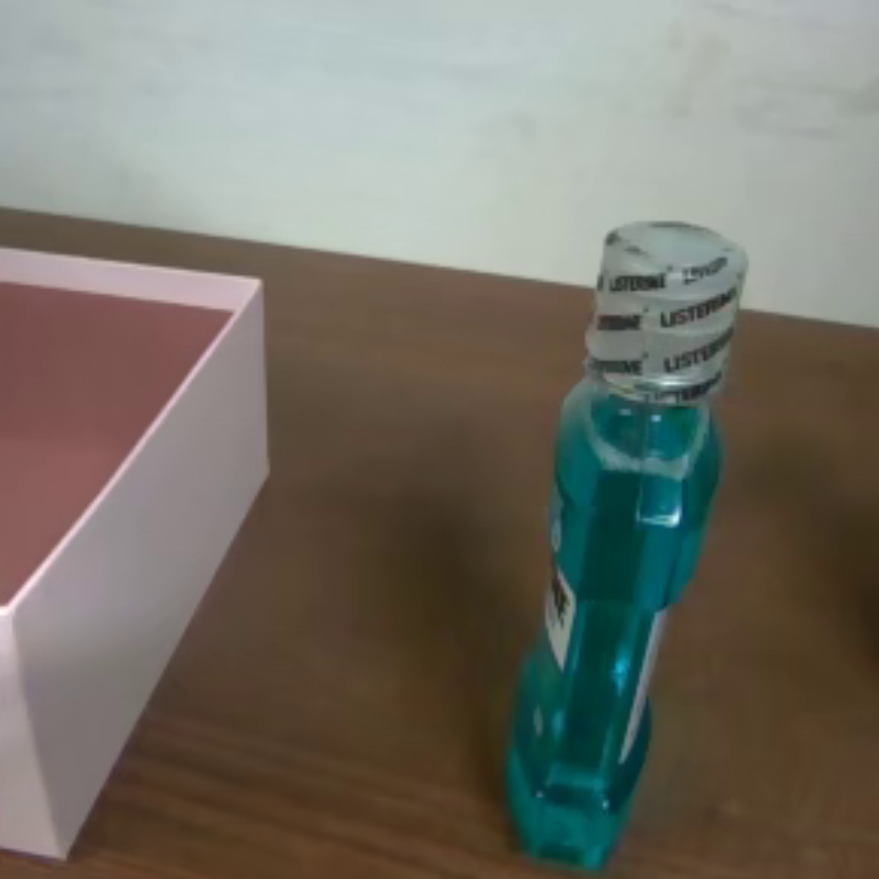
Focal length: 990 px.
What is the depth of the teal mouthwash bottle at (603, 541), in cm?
22.1
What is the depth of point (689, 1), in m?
0.539
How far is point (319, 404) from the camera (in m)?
0.488
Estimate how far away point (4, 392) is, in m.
0.417
